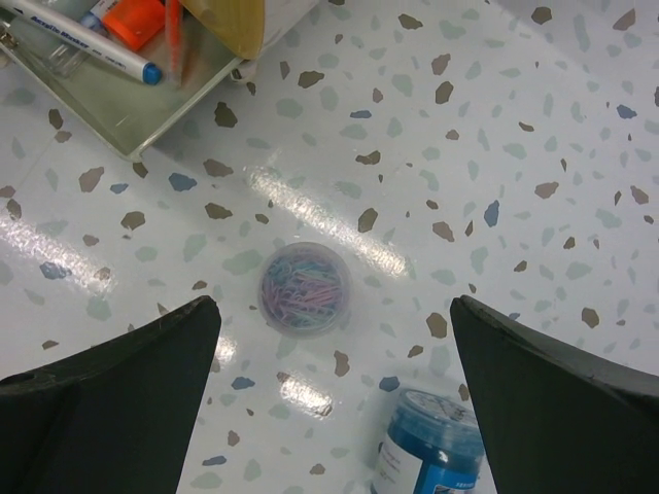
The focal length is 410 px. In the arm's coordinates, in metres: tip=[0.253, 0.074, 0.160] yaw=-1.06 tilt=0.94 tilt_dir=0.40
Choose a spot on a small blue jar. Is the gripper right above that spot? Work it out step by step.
Small blue jar: at (430, 452)
Spot straight below the gripper: (306, 290)
Offset right in the picture ≈ 0.076 m
Offset up in the picture ≈ -0.100 m
Picture right, in the arm's axes = (cos(yaw), sin(yaw)) = (cos(-1.06), sin(-1.06)) = (0.489, -0.872)
Picture up, in the arm's axes = (-sin(yaw), cos(yaw)) = (0.872, 0.489)
Move = offset right × picture right + offset up × picture up = 0.076 × (0.489, -0.872) + (-0.100) × (0.872, 0.489) = (-0.050, -0.115) m
Target = tip + move = (0.253, 0.074) + (-0.050, -0.115) = (0.203, -0.041) m
Distance to move = √((-0.050)² + (-0.115)²) = 0.125 m
Lined up (within 0.02 m)? 0.125 ≥ 0.02, so no
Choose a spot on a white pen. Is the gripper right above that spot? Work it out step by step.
White pen: at (122, 59)
Spot straight below the gripper: (306, 290)
Offset right in the picture ≈ -0.113 m
Offset up in the picture ≈ 0.136 m
Picture right, in the arm's axes = (cos(yaw), sin(yaw)) = (cos(-1.06), sin(-1.06)) = (0.489, -0.872)
Picture up, in the arm's axes = (-sin(yaw), cos(yaw)) = (0.872, 0.489)
Move = offset right × picture right + offset up × picture up = -0.113 × (0.489, -0.872) + 0.136 × (0.872, 0.489) = (0.063, 0.165) m
Target = tip + move = (0.253, 0.074) + (0.063, 0.165) = (0.316, 0.239) m
Distance to move = √(0.063² + 0.165²) = 0.177 m
Lined up (within 0.02 m)? 0.177 ≥ 0.02, so no
